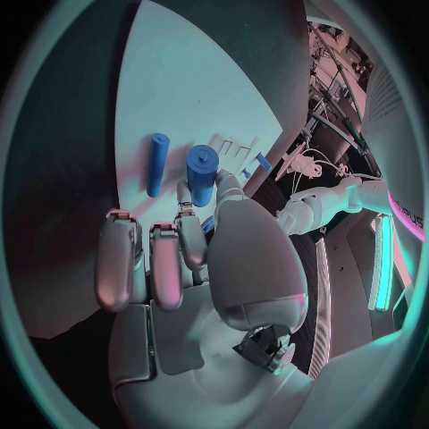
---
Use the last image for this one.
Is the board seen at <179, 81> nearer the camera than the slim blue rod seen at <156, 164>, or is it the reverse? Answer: The board.
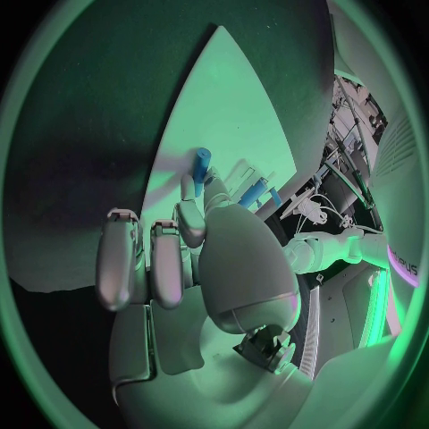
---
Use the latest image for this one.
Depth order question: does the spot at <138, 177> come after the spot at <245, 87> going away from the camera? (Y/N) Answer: Y.
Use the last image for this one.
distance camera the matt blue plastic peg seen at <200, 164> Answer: 11.0 centimetres.
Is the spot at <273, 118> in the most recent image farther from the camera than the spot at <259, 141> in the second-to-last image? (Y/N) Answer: N.
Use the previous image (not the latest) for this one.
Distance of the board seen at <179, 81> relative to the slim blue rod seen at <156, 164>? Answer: 5.3 centimetres.
